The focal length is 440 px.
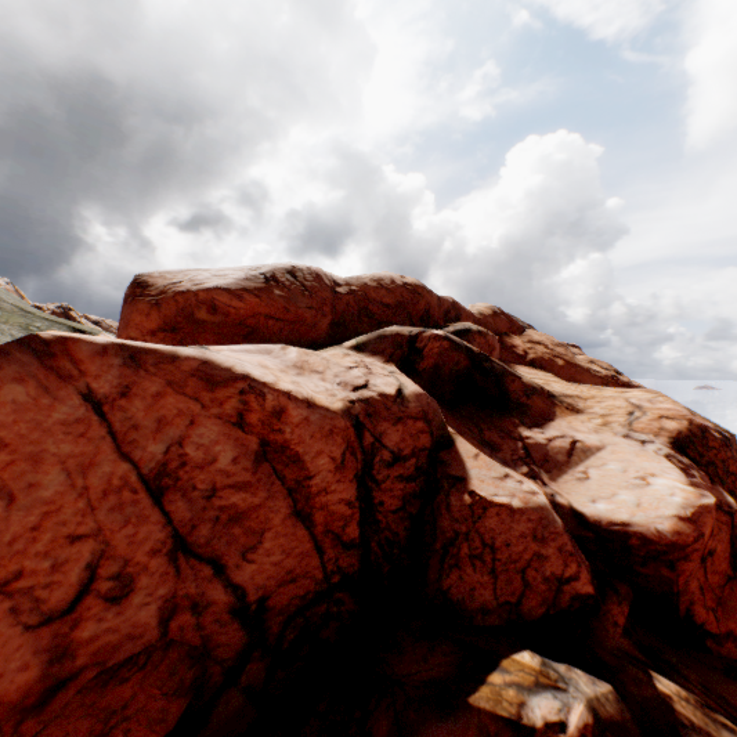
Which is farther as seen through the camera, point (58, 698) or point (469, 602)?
point (469, 602)

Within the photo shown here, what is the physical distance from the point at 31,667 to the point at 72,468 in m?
4.04

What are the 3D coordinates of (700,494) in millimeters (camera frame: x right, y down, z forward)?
(12184, 4591, 17006)

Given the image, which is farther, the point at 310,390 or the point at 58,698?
the point at 310,390

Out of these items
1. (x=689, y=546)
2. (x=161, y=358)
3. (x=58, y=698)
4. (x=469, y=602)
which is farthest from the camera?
(x=689, y=546)

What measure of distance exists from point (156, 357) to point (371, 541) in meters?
9.47

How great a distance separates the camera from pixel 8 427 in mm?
9581

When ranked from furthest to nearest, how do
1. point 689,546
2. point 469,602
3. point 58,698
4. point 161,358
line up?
point 689,546
point 469,602
point 161,358
point 58,698

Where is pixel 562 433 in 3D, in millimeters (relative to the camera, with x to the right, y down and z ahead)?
(9090, 3018, 21402)

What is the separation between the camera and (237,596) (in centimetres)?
1304

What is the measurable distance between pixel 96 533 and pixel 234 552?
3928mm

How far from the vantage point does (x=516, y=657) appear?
41.0ft

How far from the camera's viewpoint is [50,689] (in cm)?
950

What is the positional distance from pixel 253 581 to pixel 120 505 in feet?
15.3

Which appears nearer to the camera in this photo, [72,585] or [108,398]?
[72,585]

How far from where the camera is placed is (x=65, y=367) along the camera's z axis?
11.0 m

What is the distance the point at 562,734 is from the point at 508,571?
464 centimetres

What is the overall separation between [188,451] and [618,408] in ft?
72.4

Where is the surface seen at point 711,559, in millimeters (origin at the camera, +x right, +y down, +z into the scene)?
(12794, 7096, 17400)

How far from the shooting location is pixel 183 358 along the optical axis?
13.4 meters

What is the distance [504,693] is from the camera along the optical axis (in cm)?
1147

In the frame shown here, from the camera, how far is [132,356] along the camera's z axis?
1243cm

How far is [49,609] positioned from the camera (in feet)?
31.7
